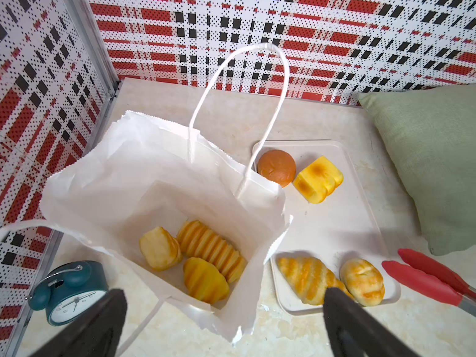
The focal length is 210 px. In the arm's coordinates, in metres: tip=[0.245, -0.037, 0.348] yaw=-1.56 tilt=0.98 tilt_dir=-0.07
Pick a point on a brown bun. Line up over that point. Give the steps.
Brown bun: pixel (276, 166)
Where the gripper would land: (203, 302)
Gap right in the image: about 0.158 m
Gap up in the image: about 0.260 m
Image right, in the arm's axes = (cos(yaw), sin(yaw)) = (cos(-1.56), sin(-1.56)) = (0.011, -1.000)
Image up, in the arm's axes = (-sin(yaw), cos(yaw)) = (1.000, 0.011)
Move = gap right * image right + gap up * image up = 0.158 * (0.011, -1.000) + 0.260 * (1.000, 0.011) = (0.262, -0.155) m
Goal = tip + move = (0.245, -0.037) + (0.262, -0.155) = (0.507, -0.192) m
Length of the move = sqrt(0.262^2 + (-0.155)^2) = 0.304 m
Lined up before the move (within 0.02 m)? 0.304 >= 0.02, so no
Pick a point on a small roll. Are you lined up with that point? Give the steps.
Small roll: pixel (362, 279)
Where the gripper would land: (203, 302)
Gap right in the image: about 0.295 m
Gap up in the image: about 0.033 m
Image right, in the arm's axes = (cos(yaw), sin(yaw)) = (cos(-1.56), sin(-1.56)) = (0.011, -1.000)
Image up, in the arm's axes = (-sin(yaw), cos(yaw)) = (1.000, 0.011)
Move = gap right * image right + gap up * image up = 0.295 * (0.011, -1.000) + 0.033 * (1.000, 0.011) = (0.036, -0.295) m
Goal = tip + move = (0.245, -0.037) + (0.036, -0.295) = (0.281, -0.332) m
Length of the move = sqrt(0.036^2 + (-0.295)^2) = 0.297 m
Lined up (within 0.02 m)? 0.297 >= 0.02, so no
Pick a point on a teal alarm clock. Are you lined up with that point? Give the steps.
Teal alarm clock: pixel (73, 287)
Where the gripper would land: (203, 302)
Gap right in the image: about -0.200 m
Gap up in the image: about 0.020 m
Image right, in the arm's axes = (cos(yaw), sin(yaw)) = (cos(-1.56), sin(-1.56)) = (0.011, -1.000)
Image up, in the arm's axes = (-sin(yaw), cos(yaw)) = (1.000, 0.011)
Move = gap right * image right + gap up * image up = -0.200 * (0.011, -1.000) + 0.020 * (1.000, 0.011) = (0.018, 0.200) m
Goal = tip + move = (0.245, -0.037) + (0.018, 0.200) = (0.263, 0.163) m
Length of the move = sqrt(0.018^2 + 0.200^2) = 0.201 m
Lined up (within 0.02 m)? 0.201 >= 0.02, so no
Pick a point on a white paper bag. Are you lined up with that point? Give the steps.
White paper bag: pixel (155, 177)
Where the gripper would land: (203, 302)
Gap right in the image: about -0.091 m
Gap up in the image: about 0.173 m
Image right, in the arm's axes = (cos(yaw), sin(yaw)) = (cos(-1.56), sin(-1.56)) = (0.011, -1.000)
Image up, in the arm's axes = (-sin(yaw), cos(yaw)) = (1.000, 0.011)
Move = gap right * image right + gap up * image up = -0.091 * (0.011, -1.000) + 0.173 * (1.000, 0.011) = (0.172, 0.093) m
Goal = tip + move = (0.245, -0.037) + (0.172, 0.093) = (0.417, 0.056) m
Length of the move = sqrt(0.172^2 + 0.093^2) = 0.196 m
Lined up (within 0.02 m)? 0.196 >= 0.02, so no
